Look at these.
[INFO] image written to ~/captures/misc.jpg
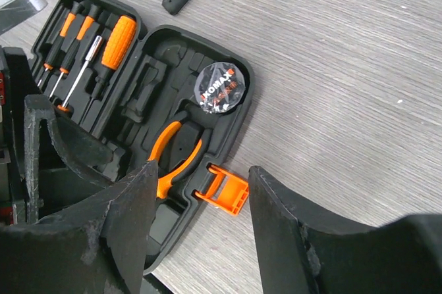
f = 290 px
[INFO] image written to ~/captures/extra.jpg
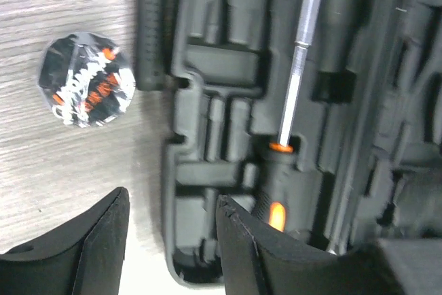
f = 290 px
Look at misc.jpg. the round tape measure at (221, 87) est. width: 2.2 in
